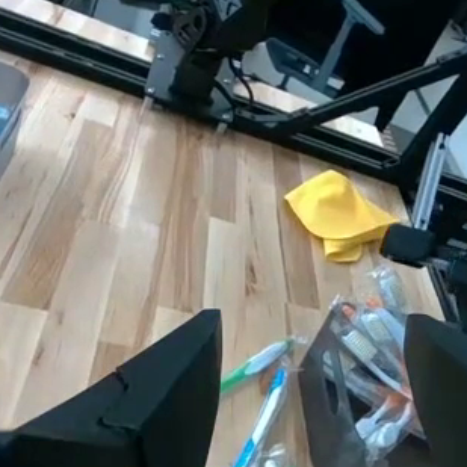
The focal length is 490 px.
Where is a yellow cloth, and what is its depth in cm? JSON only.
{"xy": [337, 215], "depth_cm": 64.0}
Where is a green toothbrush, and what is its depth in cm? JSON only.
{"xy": [277, 349], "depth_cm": 47.5}
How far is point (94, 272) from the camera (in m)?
0.45
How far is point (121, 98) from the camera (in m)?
0.66
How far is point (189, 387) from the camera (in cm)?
7.9
